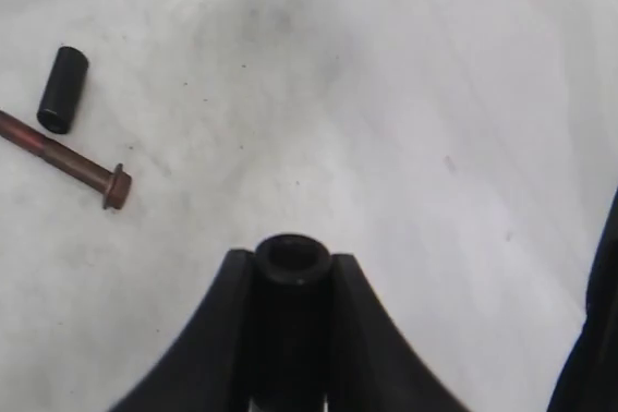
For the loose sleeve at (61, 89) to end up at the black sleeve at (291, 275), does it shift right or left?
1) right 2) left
1
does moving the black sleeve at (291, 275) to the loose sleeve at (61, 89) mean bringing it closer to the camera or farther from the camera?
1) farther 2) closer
1
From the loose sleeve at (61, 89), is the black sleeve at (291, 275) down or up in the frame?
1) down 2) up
1
